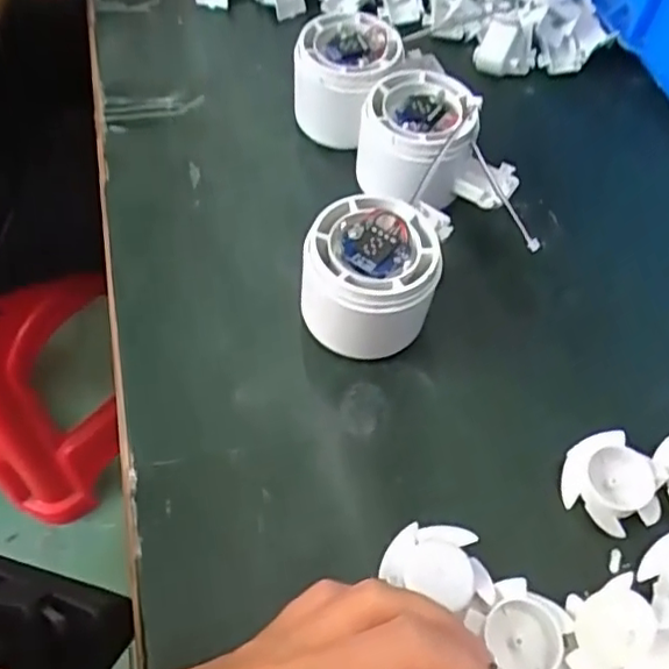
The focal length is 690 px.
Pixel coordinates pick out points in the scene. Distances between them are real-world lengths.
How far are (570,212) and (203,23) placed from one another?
26.6 cm

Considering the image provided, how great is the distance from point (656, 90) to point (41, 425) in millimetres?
737

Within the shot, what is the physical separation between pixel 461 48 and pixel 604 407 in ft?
0.853

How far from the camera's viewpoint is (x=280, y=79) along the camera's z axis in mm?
415

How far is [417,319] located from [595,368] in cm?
9.0

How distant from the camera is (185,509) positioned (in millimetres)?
283

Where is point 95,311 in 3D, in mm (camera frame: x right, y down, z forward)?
(-371, -36, 1080)

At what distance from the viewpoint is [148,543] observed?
0.274m

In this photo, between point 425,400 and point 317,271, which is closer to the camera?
point 317,271

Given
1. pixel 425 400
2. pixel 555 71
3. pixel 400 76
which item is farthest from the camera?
pixel 555 71

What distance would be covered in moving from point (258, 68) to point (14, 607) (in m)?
0.335

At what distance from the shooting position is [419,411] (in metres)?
0.309

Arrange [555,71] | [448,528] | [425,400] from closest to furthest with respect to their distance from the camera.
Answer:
[448,528] → [425,400] → [555,71]

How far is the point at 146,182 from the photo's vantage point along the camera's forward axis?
367mm

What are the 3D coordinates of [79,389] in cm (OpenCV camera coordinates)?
(-44.6, 9.6, 121.4)

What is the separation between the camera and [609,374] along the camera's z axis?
0.324m

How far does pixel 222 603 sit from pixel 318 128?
259 mm

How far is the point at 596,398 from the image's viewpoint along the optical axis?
0.317 metres

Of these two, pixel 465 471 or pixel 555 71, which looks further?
pixel 555 71

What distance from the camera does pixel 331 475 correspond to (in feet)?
0.956

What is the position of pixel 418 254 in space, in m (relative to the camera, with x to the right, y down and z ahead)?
(0.035, -0.034, 0.294)

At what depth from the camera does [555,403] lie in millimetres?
317

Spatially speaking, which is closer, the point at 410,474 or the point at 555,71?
the point at 410,474
